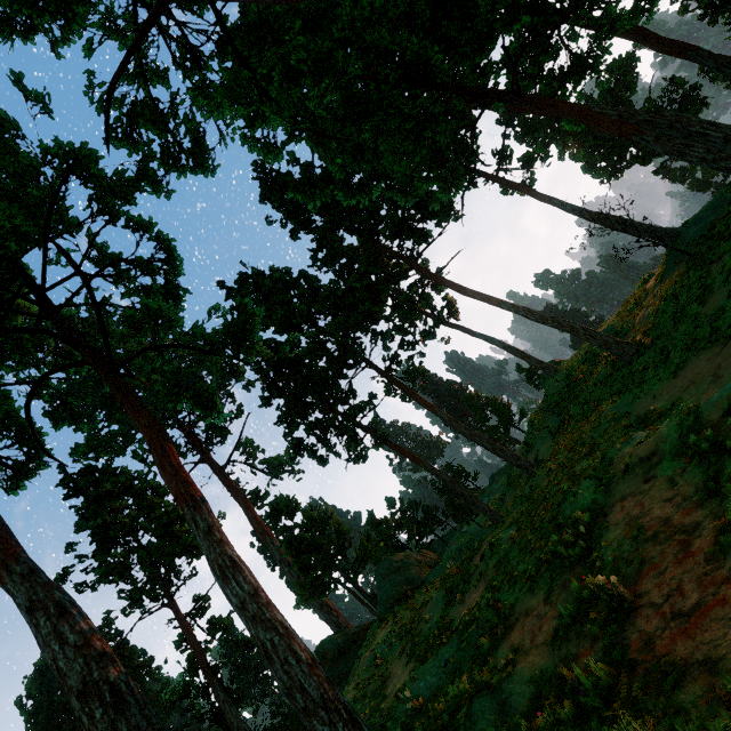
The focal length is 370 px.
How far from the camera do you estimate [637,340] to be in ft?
61.7

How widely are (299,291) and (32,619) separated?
80.1 feet

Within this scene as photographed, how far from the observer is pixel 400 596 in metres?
25.0

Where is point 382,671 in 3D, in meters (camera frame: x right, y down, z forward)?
(0.80, 14.77, 17.67)

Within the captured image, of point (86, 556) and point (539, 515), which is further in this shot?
point (86, 556)

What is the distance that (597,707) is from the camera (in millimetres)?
5703

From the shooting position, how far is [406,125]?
1274 centimetres

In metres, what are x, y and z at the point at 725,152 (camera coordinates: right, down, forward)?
(10.84, -6.41, 10.99)

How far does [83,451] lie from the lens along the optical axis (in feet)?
124

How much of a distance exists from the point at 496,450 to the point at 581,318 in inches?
2488

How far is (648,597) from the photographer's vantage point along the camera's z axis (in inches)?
262

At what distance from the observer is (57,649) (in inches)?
320

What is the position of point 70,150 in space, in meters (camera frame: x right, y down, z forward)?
(-8.89, -6.48, 11.01)

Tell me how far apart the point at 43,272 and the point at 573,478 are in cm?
2089

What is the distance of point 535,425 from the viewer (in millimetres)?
28266

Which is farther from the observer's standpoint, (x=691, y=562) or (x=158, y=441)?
(x=158, y=441)

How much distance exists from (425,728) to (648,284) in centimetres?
2817

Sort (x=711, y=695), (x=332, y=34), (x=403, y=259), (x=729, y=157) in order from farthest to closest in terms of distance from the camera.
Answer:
(x=403, y=259) → (x=332, y=34) → (x=729, y=157) → (x=711, y=695)

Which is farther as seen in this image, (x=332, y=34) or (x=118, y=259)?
(x=118, y=259)

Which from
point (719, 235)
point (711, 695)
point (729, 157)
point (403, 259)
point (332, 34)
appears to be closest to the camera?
point (711, 695)

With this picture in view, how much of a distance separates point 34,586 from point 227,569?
5.31 metres

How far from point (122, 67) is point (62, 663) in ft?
46.4

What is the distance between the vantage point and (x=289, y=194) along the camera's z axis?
11.3 meters
